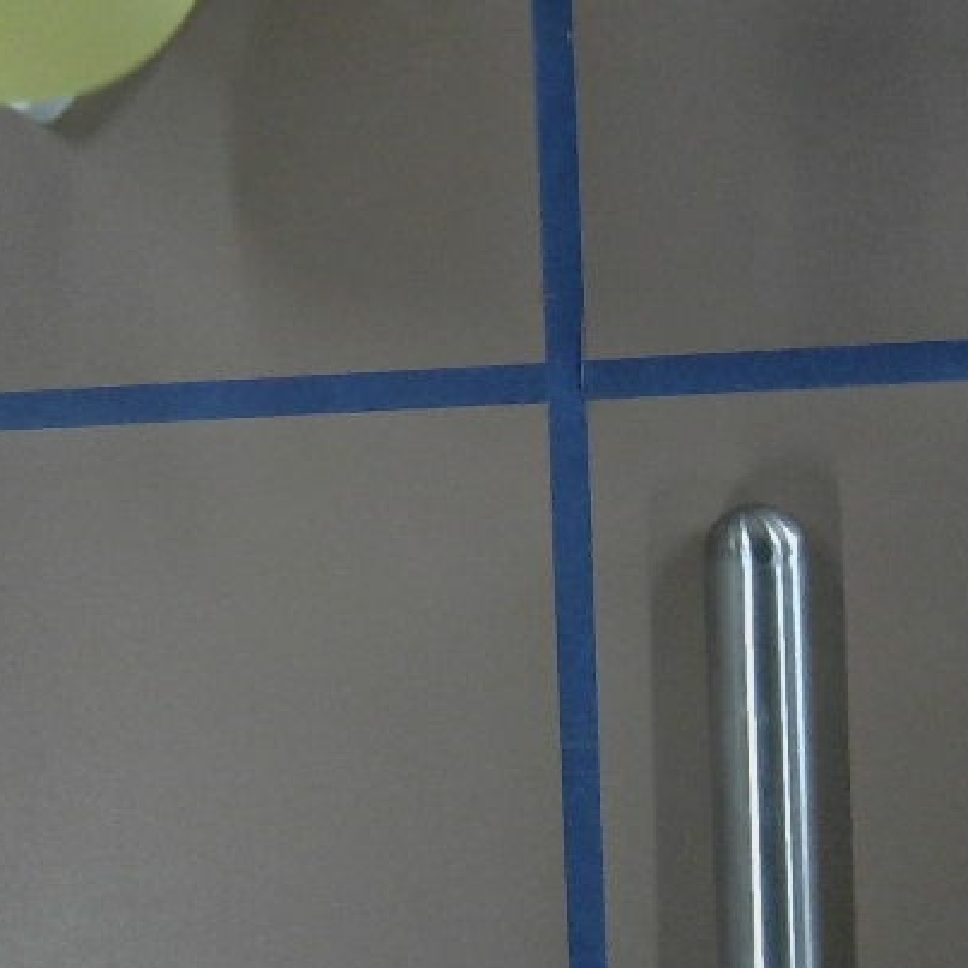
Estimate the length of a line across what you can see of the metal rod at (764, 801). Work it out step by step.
True size ≈ 2.2 cm
Opposite edges: (719, 803), (812, 800)
Size in pixels = √((812 - 719)² + (803 - 800)²) = 93 px
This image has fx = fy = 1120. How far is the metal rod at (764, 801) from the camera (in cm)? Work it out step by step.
Distance from the camera = focal length × true size / size in pixels = 1120 × 2.2 / 93 = 26.5 cm
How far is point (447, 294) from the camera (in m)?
0.279
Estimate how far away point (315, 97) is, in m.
0.277
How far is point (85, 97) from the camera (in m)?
0.281
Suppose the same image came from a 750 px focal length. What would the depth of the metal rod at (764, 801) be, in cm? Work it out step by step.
Distance from the camera = focal length × true size / size in pixels = 750 × 2.2 / 93 = 17.7 cm
